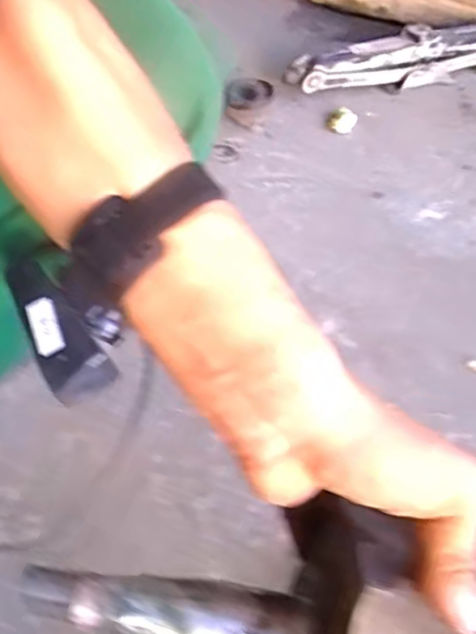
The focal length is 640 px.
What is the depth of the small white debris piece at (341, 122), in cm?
91.2
